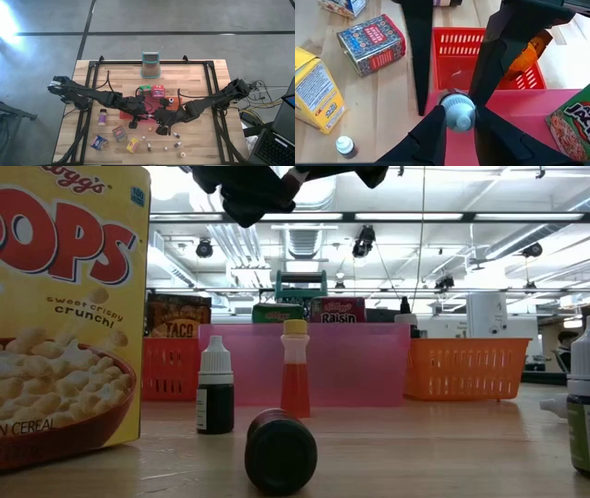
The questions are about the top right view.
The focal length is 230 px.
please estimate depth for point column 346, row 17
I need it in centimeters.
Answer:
40.5 centimeters
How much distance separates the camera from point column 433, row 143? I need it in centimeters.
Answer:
6.9 centimeters
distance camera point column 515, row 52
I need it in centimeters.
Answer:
12.3 centimeters
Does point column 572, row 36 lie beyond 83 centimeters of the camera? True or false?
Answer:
false
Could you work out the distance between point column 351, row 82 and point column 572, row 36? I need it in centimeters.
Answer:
41.8 centimeters
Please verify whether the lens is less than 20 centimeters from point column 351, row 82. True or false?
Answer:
false
